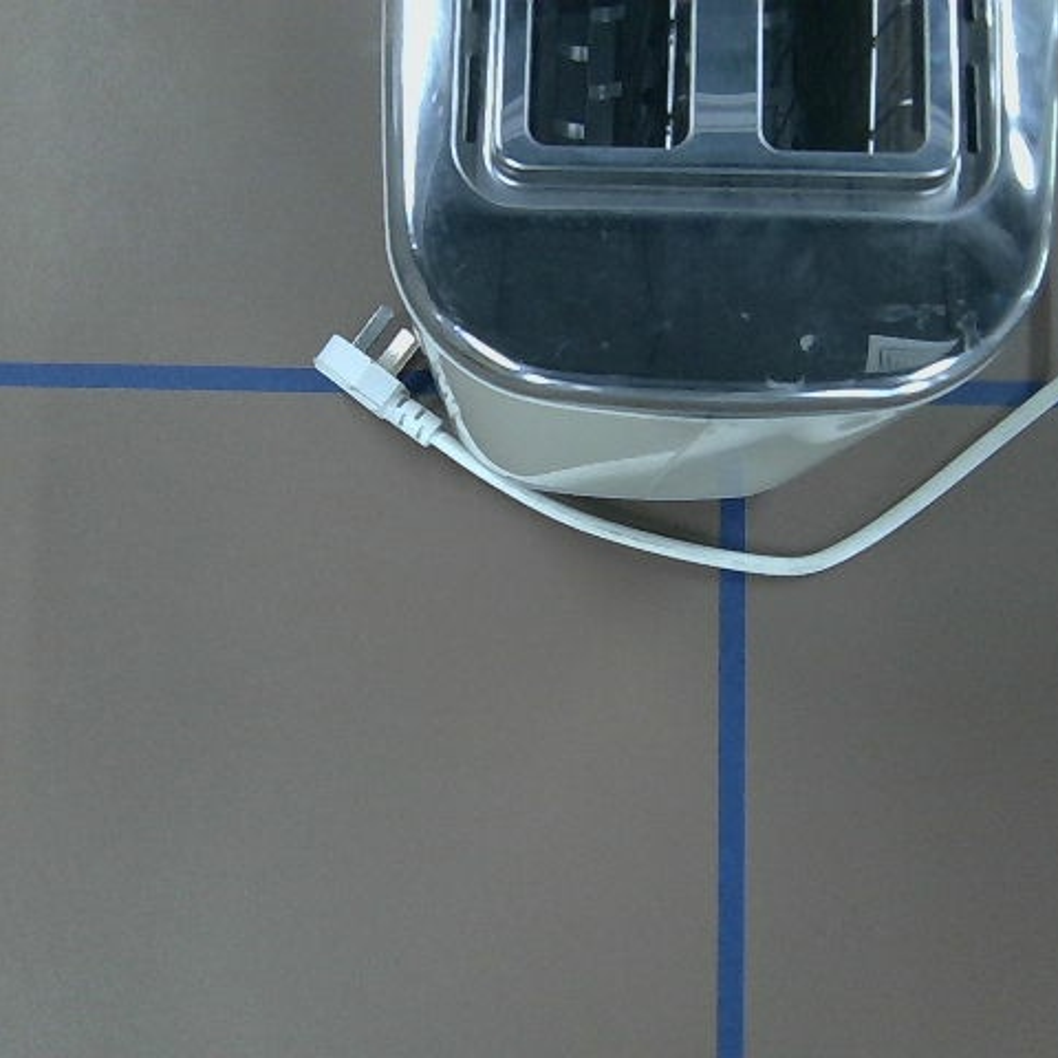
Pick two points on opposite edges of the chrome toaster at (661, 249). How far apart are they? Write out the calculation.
Physical span ≈ 14.4 cm
Edge pixels: (389, 249), (1045, 249)
Span in the image = 1045 - 389 = 656 px
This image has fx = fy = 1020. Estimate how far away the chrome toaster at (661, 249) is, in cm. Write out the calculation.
Distance = focal length × physical span / span in the image = 1020 × 14.4 / 656 = 22.4 cm
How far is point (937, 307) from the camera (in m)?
0.220
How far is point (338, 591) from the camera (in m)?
0.400
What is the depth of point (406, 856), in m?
0.390
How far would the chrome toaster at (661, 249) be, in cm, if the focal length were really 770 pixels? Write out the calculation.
Distance = focal length × physical span / span in the image = 770 × 14.4 / 656 = 16.9 cm
